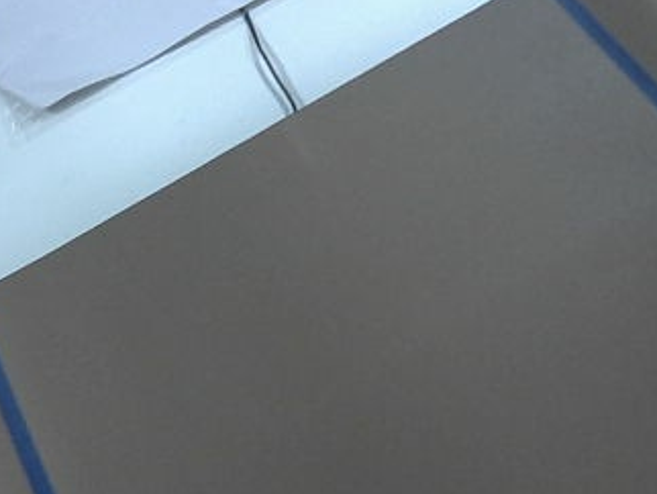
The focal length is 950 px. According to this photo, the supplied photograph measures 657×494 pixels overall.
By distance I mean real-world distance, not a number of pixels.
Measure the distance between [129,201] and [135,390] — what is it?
203 mm

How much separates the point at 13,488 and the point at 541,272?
302 mm

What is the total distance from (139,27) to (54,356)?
0.32 metres

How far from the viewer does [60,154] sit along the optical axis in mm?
704

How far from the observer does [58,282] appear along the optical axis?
0.55 m

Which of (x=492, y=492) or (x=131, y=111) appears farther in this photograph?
(x=131, y=111)

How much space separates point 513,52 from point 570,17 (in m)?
0.04

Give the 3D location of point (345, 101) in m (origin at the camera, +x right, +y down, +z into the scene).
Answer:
(0.011, -0.089, 0.575)

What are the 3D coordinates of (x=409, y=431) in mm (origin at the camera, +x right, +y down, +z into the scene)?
(41, 94, 492)

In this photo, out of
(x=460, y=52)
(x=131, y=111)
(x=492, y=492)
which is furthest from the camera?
(x=131, y=111)

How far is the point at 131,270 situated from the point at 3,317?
7.8cm

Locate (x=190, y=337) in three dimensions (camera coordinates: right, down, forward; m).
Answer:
(-0.076, 0.050, 0.525)

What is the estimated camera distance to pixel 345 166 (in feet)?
1.83

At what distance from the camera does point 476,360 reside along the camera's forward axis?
503 mm

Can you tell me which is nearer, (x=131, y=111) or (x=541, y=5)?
(x=541, y=5)

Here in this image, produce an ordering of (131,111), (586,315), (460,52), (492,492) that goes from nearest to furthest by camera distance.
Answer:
1. (492,492)
2. (586,315)
3. (460,52)
4. (131,111)

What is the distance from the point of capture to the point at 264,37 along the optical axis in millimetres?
730

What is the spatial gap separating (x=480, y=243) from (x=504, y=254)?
14mm

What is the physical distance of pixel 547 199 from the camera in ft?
1.75

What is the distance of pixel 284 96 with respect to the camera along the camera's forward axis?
70.5 centimetres

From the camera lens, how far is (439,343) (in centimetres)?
50.8

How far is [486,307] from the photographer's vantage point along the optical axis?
514 millimetres
